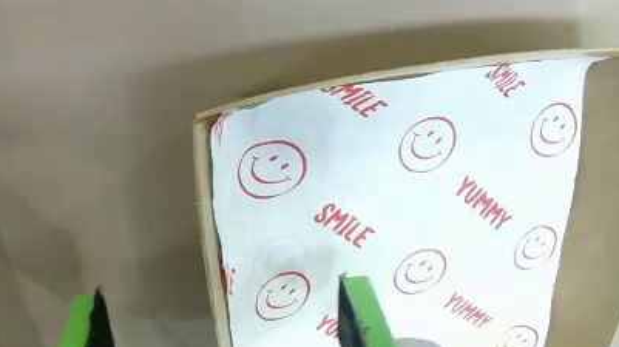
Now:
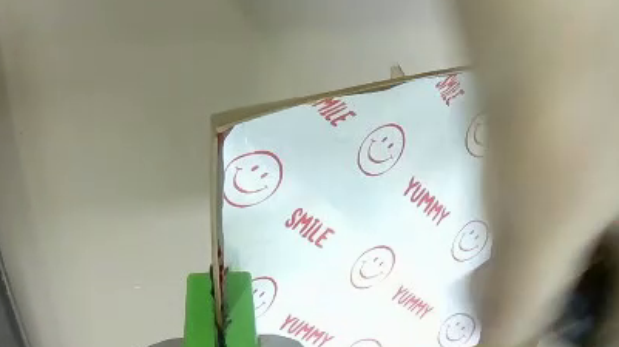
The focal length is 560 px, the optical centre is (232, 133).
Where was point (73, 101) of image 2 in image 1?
out of view
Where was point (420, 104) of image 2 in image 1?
moved
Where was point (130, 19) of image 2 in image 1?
out of view
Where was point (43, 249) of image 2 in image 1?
out of view
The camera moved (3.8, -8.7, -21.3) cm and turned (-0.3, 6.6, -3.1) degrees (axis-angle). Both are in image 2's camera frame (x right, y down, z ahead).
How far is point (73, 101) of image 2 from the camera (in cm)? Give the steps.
Match in image 1: out of view, so can't triangulate
Depth by eye ≈ 31.2 cm
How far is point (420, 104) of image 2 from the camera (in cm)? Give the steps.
Match in image 1: it moved, so can't triangulate
Depth by eye ≈ 15.9 cm
